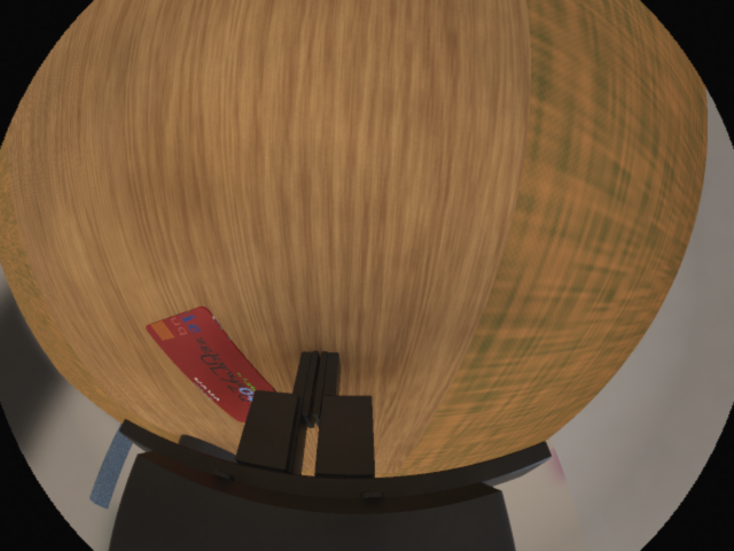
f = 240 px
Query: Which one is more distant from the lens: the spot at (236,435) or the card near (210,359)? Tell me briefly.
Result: The spot at (236,435) is the farther one.
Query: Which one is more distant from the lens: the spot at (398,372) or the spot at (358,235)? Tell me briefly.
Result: The spot at (398,372) is the farther one.
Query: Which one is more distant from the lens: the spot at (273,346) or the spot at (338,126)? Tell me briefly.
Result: The spot at (273,346) is the farther one.
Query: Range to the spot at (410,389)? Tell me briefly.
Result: It's roughly 9.8 centimetres from the lens.
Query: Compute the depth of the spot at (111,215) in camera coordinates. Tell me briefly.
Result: Approximately 5.4 centimetres.
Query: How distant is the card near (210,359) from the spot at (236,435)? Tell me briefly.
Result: Best guess: 10.4 centimetres.
